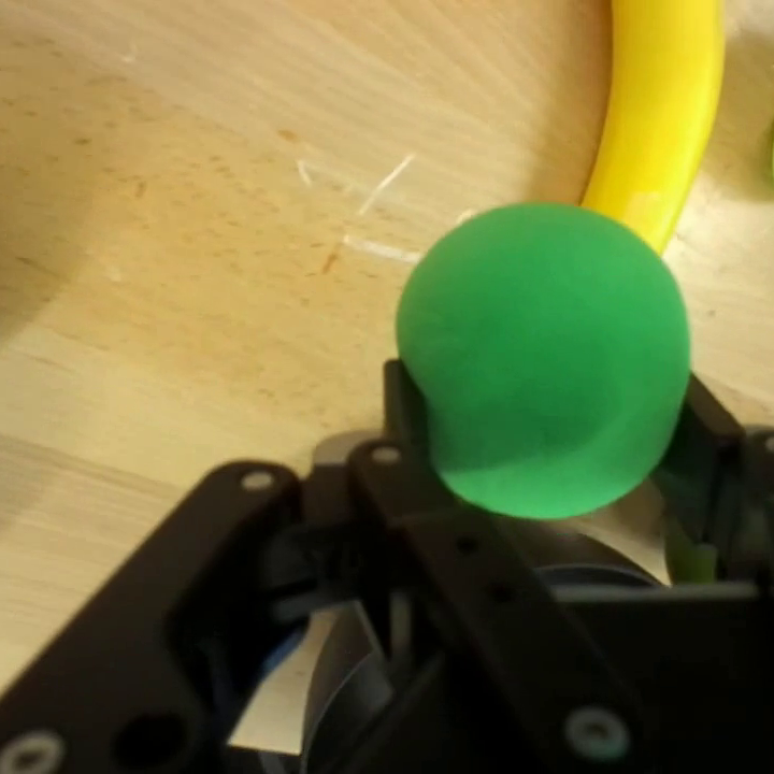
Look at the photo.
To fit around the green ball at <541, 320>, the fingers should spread 2.0 in.
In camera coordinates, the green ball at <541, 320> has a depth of 5.6 in.
